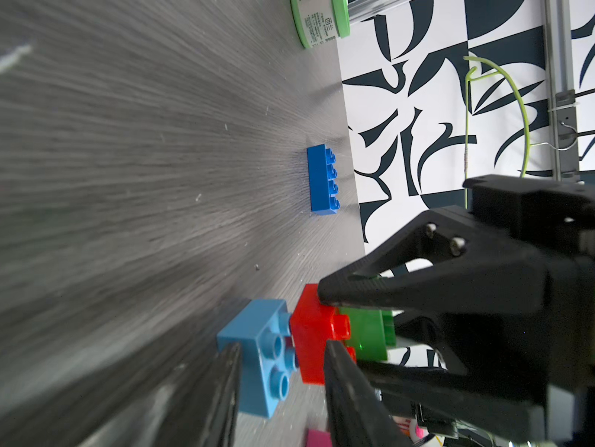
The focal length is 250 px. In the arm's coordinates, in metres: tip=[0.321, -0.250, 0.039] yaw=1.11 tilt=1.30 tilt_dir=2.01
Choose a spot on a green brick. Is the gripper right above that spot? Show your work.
Green brick: at (367, 336)
Going straight down, the gripper lands at: (274, 356)
Offset right in the picture ≈ 0.026 m
Offset up in the picture ≈ 0.006 m
Picture right, in the arm's axes = (cos(yaw), sin(yaw)) = (cos(1.11), sin(1.11)) = (0.445, 0.896)
Picture up, in the arm's axes = (-sin(yaw), cos(yaw)) = (-0.896, 0.445)
Move = offset right × picture right + offset up × picture up = 0.026 × (0.445, 0.896) + 0.006 × (-0.896, 0.445) = (0.006, 0.026) m
New position = tip + move = (0.321, -0.250) + (0.006, 0.026) = (0.327, -0.224) m
Distance to move = √(0.006² + 0.026²) = 0.027 m
Lined up (within 0.02 m)? 0.027 ≥ 0.02, so no
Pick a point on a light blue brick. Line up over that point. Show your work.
Light blue brick: at (258, 348)
Going straight down, the gripper lands at: (274, 356)
Offset right in the picture ≈ -0.007 m
Offset up in the picture ≈ 0.003 m
Picture right, in the arm's axes = (cos(yaw), sin(yaw)) = (cos(1.11), sin(1.11)) = (0.445, 0.896)
Picture up, in the arm's axes = (-sin(yaw), cos(yaw)) = (-0.896, 0.445)
Move = offset right × picture right + offset up × picture up = -0.007 × (0.445, 0.896) + 0.003 × (-0.896, 0.445) = (-0.006, -0.005) m
New position = tip + move = (0.321, -0.250) + (-0.006, -0.005) = (0.315, -0.255) m
Distance to move = √((-0.006)² + (-0.005)²) = 0.008 m
Lined up already (within 0.02 m)? 0.008 < 0.02, so yes
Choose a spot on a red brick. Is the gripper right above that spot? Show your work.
Red brick: at (313, 332)
Going straight down, the gripper lands at: (274, 356)
Offset right in the picture ≈ 0.009 m
Offset up in the picture ≈ 0.008 m
Picture right, in the arm's axes = (cos(yaw), sin(yaw)) = (cos(1.11), sin(1.11)) = (0.445, 0.896)
Picture up, in the arm's axes = (-sin(yaw), cos(yaw)) = (-0.896, 0.445)
Move = offset right × picture right + offset up × picture up = 0.009 × (0.445, 0.896) + 0.008 × (-0.896, 0.445) = (-0.003, 0.012) m
New position = tip + move = (0.321, -0.250) + (-0.003, 0.012) = (0.318, -0.238) m
Distance to move = √((-0.003)² + 0.012²) = 0.012 m
Lined up (within 0.02 m)? 0.012 < 0.02, so yes
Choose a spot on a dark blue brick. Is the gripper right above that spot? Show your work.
Dark blue brick: at (321, 180)
Going straight down, the gripper lands at: (274, 356)
Offset right in the picture ≈ 0.114 m
Offset up in the picture ≈ 0.131 m
Picture right, in the arm's axes = (cos(yaw), sin(yaw)) = (cos(1.11), sin(1.11)) = (0.445, 0.896)
Picture up, in the arm's axes = (-sin(yaw), cos(yaw)) = (-0.896, 0.445)
Move = offset right × picture right + offset up × picture up = 0.114 × (0.445, 0.896) + 0.131 × (-0.896, 0.445) = (-0.067, 0.160) m
New position = tip + move = (0.321, -0.250) + (-0.067, 0.160) = (0.254, -0.090) m
Distance to move = √((-0.067)² + 0.160²) = 0.173 m
Lined up (within 0.02 m)? 0.173 ≥ 0.02, so no
